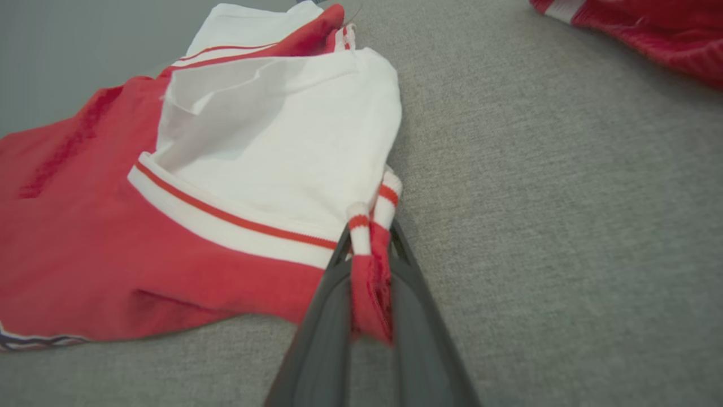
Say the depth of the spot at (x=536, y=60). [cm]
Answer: 14.0 centimeters
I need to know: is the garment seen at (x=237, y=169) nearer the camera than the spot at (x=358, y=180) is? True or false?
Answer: false
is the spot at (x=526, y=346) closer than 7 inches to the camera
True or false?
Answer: true
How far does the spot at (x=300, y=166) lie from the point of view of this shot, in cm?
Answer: 12.6 centimeters
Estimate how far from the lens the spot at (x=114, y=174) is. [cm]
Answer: 16.8 centimeters
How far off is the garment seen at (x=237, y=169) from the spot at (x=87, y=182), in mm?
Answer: 123 millimeters
